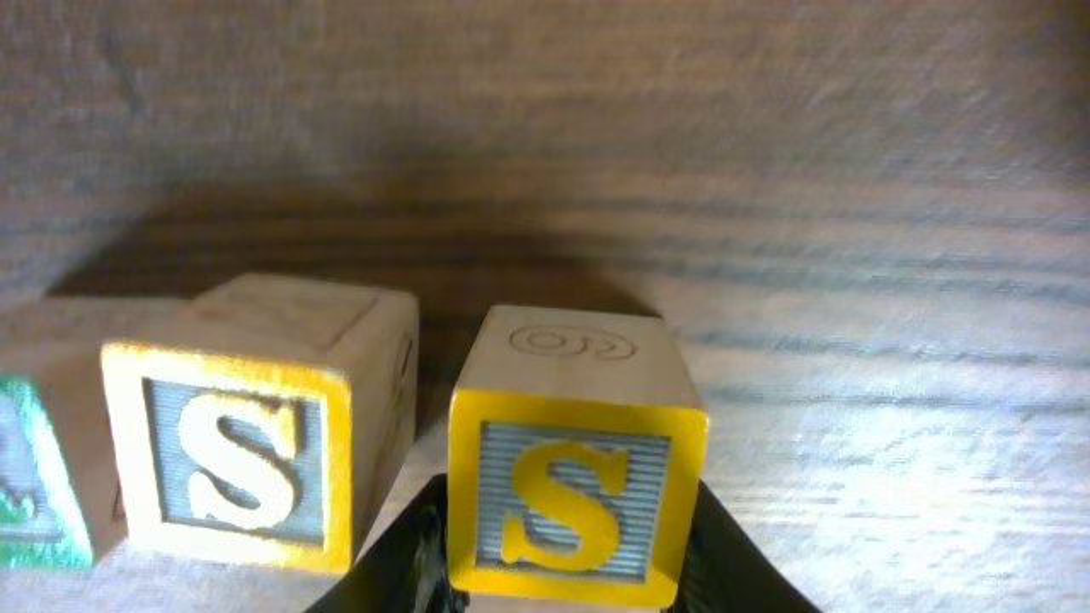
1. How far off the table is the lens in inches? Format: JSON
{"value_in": 3.5}
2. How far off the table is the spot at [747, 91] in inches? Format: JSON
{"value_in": 0.0}
